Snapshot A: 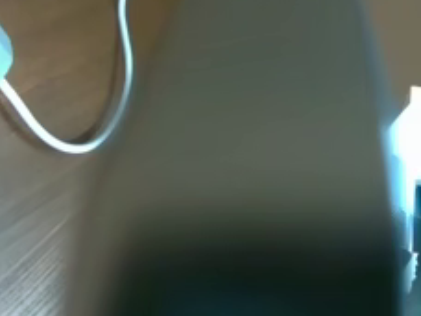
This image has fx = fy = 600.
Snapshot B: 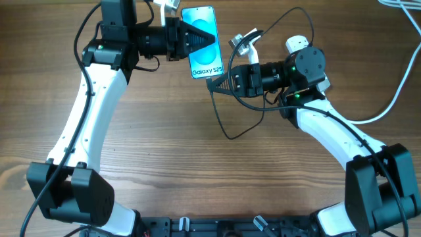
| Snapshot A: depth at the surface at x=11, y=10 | 22.2 inches |
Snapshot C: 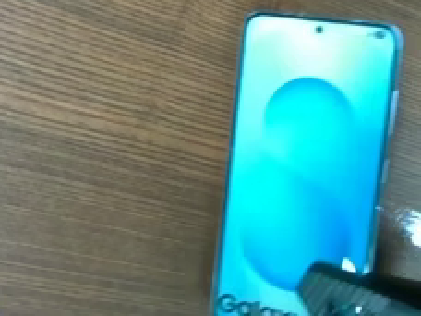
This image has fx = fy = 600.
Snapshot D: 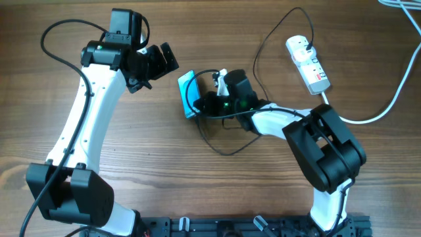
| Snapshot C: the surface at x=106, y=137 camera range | 10.6 inches |
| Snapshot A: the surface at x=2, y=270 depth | 19.8 inches |
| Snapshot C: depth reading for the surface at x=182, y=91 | 10.7 inches |
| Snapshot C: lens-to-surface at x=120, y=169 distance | 10.7 inches |
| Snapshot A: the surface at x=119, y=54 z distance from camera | 27.8 inches |
